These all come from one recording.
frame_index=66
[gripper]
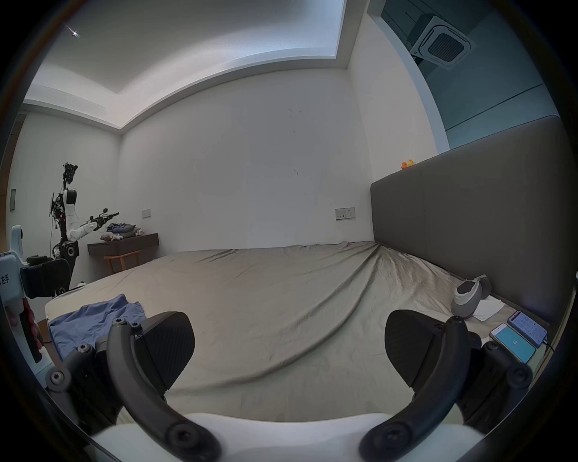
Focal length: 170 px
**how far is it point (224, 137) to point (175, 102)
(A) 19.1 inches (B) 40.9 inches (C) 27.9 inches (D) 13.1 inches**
(B)

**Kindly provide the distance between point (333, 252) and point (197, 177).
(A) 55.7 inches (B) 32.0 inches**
(A)

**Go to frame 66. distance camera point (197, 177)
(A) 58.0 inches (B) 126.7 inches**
(A)

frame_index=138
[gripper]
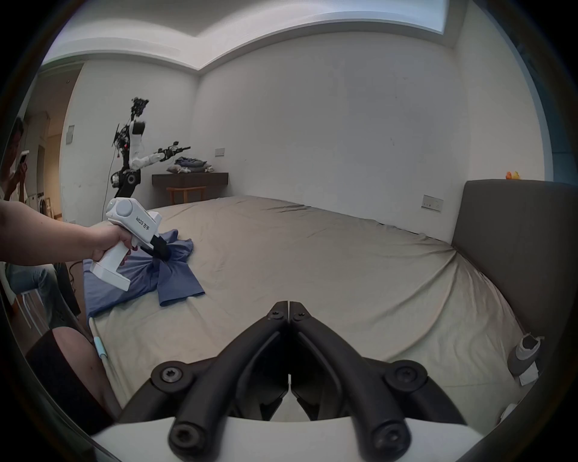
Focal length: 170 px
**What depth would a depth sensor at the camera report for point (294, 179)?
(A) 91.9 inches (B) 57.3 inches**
(B)

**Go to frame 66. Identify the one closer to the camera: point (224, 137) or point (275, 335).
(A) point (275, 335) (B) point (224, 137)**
(A)

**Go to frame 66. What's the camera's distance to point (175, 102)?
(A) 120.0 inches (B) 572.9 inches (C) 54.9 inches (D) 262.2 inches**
(C)

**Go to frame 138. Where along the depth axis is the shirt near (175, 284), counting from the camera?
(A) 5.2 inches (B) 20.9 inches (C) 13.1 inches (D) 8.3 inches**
(C)

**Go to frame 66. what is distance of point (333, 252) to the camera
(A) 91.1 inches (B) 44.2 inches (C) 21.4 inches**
(B)

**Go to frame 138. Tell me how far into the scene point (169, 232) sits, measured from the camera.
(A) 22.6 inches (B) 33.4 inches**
(A)

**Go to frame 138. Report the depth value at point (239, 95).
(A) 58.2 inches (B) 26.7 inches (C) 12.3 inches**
(A)

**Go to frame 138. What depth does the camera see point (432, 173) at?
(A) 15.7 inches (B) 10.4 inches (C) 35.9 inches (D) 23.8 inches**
(C)

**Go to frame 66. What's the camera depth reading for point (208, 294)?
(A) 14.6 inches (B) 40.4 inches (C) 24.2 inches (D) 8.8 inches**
(C)

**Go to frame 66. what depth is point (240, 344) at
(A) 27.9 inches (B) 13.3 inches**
(B)

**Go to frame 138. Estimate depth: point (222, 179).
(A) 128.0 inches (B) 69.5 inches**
(B)

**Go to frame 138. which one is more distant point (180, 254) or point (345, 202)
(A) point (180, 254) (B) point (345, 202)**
(B)

